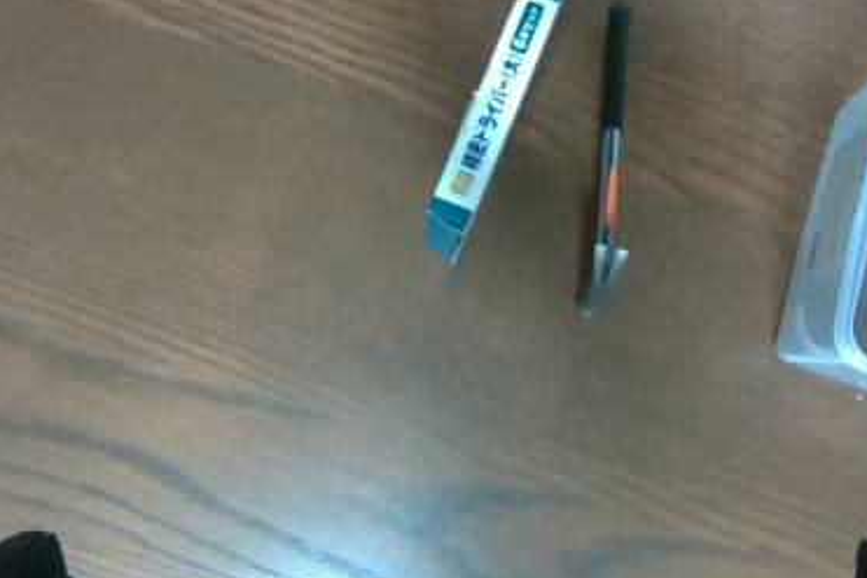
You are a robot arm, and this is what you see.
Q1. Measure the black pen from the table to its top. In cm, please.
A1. 6 cm.

